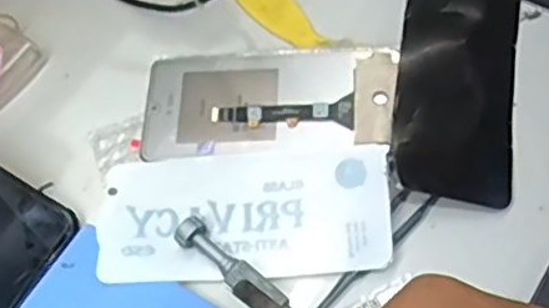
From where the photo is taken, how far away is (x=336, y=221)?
41.5cm

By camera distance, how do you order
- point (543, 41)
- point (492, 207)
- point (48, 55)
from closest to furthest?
1. point (492, 207)
2. point (543, 41)
3. point (48, 55)

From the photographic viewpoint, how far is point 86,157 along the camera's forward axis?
468 millimetres

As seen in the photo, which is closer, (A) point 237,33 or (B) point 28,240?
(B) point 28,240

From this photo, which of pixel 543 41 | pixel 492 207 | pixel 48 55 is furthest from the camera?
pixel 48 55

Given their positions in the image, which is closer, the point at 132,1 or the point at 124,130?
the point at 124,130

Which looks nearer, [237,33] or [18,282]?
[18,282]

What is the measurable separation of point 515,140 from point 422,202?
71mm

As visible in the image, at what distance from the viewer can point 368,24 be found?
48.6cm

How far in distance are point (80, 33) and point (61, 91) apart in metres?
0.046

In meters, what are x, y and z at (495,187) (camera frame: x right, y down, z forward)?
(0.127, 0.019, 0.414)

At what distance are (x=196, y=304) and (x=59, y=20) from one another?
0.235 meters

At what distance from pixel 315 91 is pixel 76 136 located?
155 millimetres

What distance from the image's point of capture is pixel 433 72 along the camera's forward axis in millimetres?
442

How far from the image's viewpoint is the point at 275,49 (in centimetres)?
47.6

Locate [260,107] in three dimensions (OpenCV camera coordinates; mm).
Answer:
(-8, -28, 450)

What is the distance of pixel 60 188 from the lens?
1.508 feet

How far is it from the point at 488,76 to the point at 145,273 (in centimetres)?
23.7

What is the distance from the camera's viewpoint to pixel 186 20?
50.3 cm

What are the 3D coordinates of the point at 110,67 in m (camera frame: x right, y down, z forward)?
(-0.107, -0.057, 0.498)

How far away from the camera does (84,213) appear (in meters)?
0.444

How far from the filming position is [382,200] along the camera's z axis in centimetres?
41.1

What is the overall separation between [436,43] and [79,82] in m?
0.233
